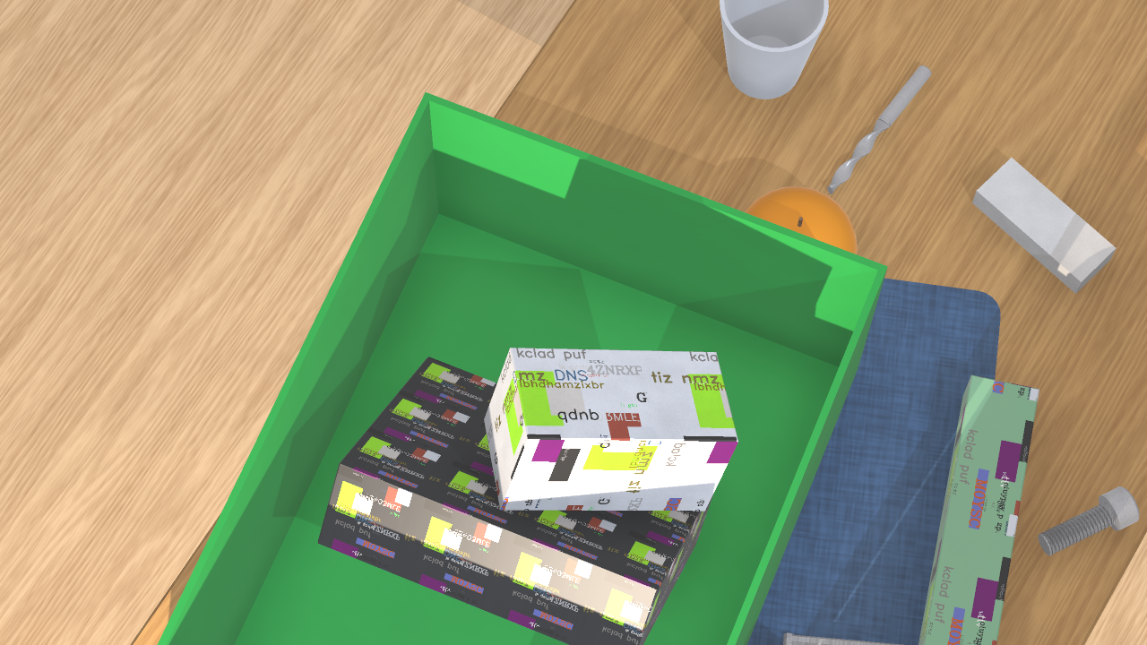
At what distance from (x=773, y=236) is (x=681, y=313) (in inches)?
6.59

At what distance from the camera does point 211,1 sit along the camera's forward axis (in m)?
2.842

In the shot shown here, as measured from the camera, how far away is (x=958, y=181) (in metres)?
1.853

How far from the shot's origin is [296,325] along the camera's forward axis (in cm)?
270.7

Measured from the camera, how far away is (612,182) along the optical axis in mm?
1682

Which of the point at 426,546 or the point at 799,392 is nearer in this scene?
the point at 426,546

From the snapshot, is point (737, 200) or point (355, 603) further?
point (737, 200)

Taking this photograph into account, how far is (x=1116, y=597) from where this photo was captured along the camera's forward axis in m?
2.612

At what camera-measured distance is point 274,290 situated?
8.928 ft

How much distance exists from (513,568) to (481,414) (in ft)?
0.444

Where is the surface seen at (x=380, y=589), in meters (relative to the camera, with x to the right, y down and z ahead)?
(-0.122, 0.168, 1.739)

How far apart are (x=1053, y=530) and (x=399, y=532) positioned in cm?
42.4

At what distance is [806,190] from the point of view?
70.09 inches

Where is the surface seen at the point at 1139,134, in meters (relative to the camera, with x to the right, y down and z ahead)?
(0.382, -0.127, 1.868)

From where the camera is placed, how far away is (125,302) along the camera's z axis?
8.907 ft

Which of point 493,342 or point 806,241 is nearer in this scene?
point 806,241

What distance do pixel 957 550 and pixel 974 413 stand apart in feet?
0.302
